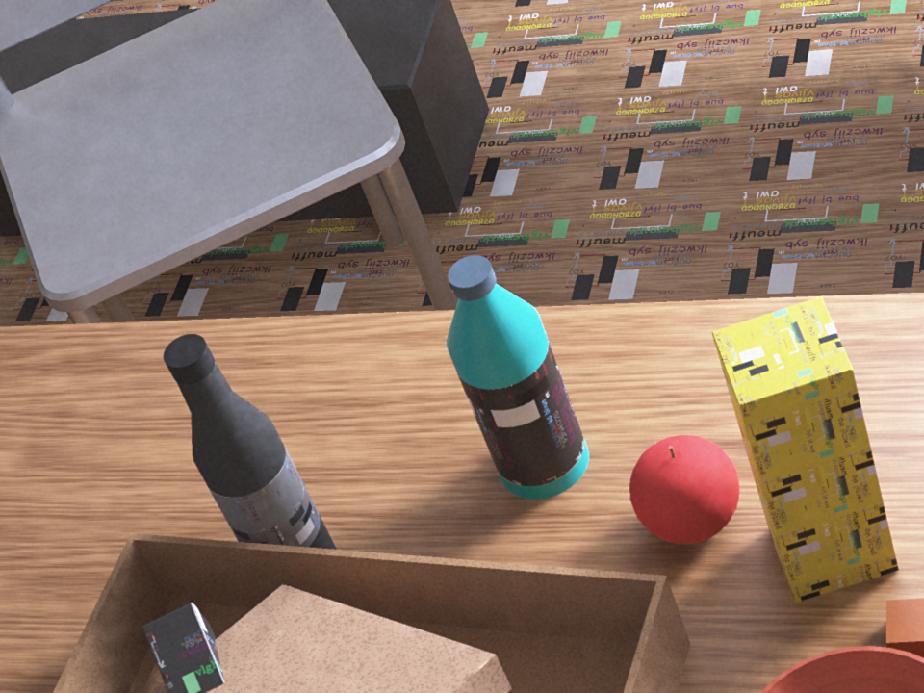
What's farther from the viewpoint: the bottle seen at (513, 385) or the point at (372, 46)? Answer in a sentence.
The point at (372, 46) is the more distant one.
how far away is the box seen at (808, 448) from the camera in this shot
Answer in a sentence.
Its depth is about 1.37 m.
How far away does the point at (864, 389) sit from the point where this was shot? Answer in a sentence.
The camera is 1.58 m from the point at (864, 389).
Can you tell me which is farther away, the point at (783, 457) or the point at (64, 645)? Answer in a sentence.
The point at (64, 645) is the more distant one.
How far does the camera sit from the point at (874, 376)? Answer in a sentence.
It's 1.59 m away.
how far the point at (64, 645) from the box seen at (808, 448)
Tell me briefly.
0.59 m or so.
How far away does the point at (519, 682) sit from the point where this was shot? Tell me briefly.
Roughly 1.49 m.
